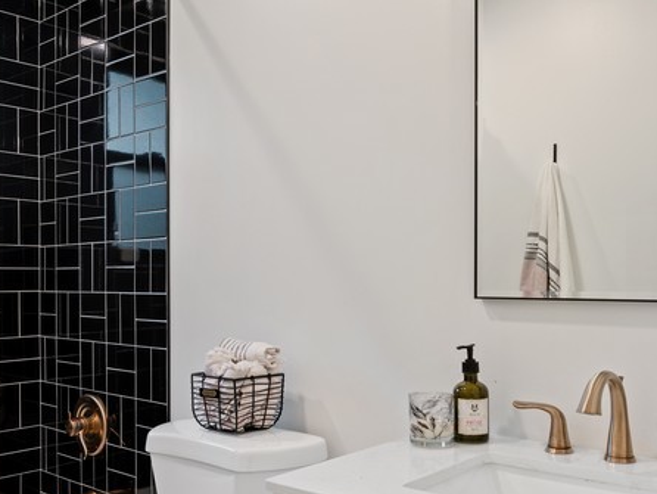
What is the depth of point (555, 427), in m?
1.212
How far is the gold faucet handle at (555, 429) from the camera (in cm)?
123.6
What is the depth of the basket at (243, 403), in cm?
165.0
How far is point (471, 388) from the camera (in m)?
1.268
